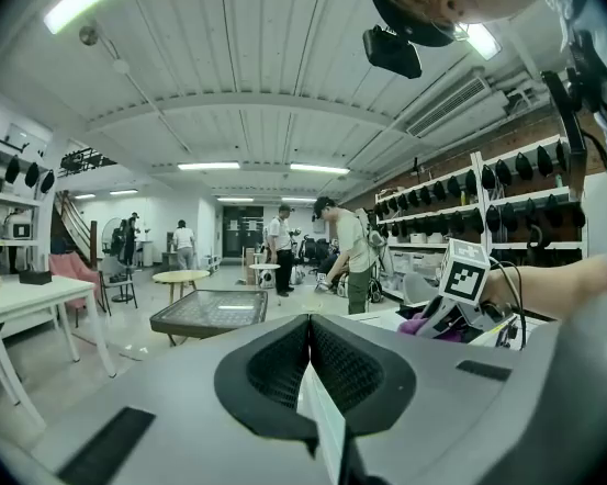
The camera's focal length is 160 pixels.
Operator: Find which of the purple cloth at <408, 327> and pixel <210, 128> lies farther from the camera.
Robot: pixel <210, 128>
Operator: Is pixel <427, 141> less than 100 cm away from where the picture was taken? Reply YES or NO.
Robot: NO
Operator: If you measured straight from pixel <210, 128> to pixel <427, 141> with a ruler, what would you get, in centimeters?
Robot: 362.9 cm
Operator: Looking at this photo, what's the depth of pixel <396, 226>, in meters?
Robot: 2.624 m
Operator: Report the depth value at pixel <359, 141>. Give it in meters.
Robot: 2.776 m
